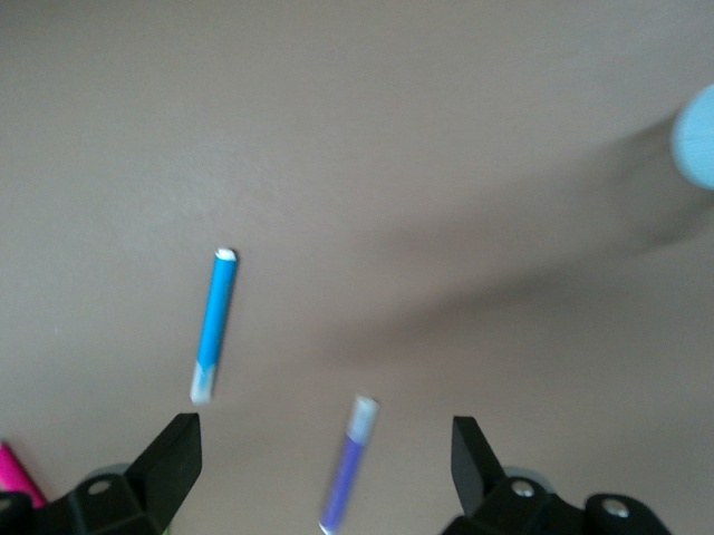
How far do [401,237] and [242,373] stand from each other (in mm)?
178

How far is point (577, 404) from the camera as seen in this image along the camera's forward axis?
0.360 m

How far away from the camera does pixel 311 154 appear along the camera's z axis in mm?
337

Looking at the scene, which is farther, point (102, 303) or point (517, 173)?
point (102, 303)

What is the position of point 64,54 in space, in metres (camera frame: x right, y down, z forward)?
(-0.229, -0.167, 0.332)

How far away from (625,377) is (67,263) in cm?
47.6

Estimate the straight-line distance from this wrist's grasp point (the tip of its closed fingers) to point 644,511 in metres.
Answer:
0.101

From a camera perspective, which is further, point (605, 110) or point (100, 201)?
point (100, 201)

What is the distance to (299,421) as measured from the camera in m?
0.375

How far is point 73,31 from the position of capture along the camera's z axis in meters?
0.329

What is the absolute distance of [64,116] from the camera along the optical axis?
13.38 inches

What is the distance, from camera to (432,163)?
33.4 centimetres

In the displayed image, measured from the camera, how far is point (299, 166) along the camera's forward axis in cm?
33.9

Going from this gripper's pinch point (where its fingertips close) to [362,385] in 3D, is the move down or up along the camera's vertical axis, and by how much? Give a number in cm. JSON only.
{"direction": "down", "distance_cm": 3.9}

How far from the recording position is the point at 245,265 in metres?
0.354

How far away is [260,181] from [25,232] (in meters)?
0.206

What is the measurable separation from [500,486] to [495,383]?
269 millimetres

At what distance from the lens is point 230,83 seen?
1.084 feet

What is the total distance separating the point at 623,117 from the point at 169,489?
1.205 feet

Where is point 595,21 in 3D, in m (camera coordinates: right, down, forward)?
(0.171, -0.181, 0.312)

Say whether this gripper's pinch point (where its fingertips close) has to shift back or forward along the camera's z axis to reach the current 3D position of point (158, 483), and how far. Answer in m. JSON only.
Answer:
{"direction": "back", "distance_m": 0.046}

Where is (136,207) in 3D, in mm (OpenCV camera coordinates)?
(-182, -50, 350)

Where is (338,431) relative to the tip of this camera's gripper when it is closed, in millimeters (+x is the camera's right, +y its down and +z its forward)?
(-8, 82, 211)

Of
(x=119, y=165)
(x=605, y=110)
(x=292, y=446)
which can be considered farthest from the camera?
(x=292, y=446)

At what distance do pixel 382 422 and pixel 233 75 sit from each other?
30.7cm

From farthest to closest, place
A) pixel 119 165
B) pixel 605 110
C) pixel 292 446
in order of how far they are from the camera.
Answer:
1. pixel 292 446
2. pixel 119 165
3. pixel 605 110
